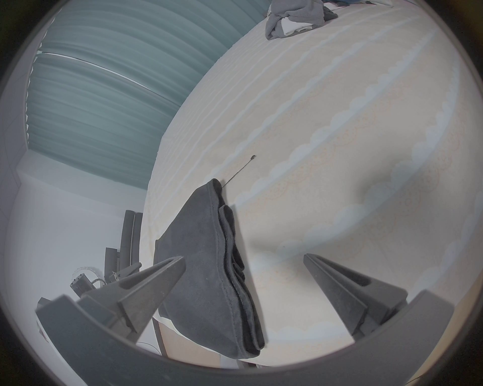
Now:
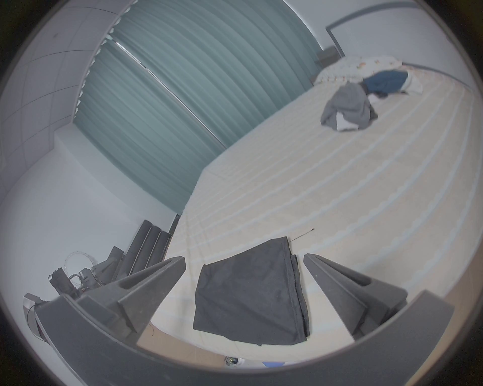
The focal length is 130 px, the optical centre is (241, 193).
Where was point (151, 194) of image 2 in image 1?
[123, 182]
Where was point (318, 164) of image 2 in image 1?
[261, 73]
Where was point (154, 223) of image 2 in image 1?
[136, 210]
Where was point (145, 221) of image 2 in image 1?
[126, 211]
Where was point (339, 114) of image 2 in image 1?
[284, 19]
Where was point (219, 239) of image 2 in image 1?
[166, 206]
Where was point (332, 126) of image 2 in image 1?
[279, 35]
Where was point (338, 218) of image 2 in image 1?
[293, 127]
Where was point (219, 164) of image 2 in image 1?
[172, 125]
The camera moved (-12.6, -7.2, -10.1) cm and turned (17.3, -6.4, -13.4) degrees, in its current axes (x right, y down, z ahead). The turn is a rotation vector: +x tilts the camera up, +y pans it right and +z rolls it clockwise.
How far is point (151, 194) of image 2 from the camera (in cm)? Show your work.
Match in image 1: (123, 182)
Lens distortion: too large to triangulate
Depth by eye: about 212.3 cm
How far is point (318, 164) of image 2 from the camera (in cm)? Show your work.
Match in image 1: (261, 73)
Lens distortion: too large to triangulate
Depth by eye: about 37.6 cm
